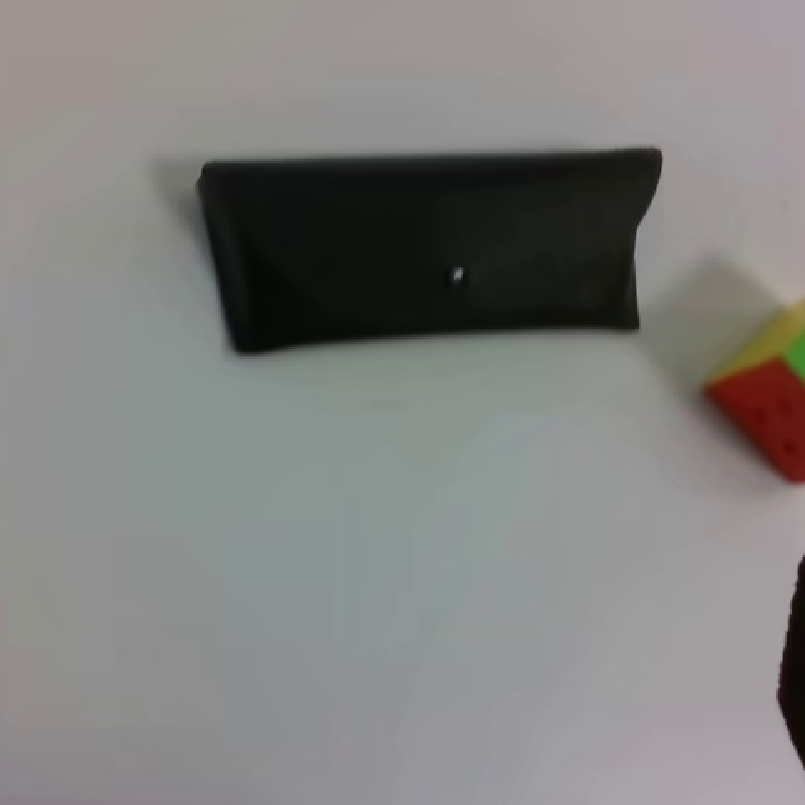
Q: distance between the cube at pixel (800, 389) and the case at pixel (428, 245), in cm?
About 13.8 cm.
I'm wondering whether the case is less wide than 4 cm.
No.
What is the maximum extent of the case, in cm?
About 15.9 cm.
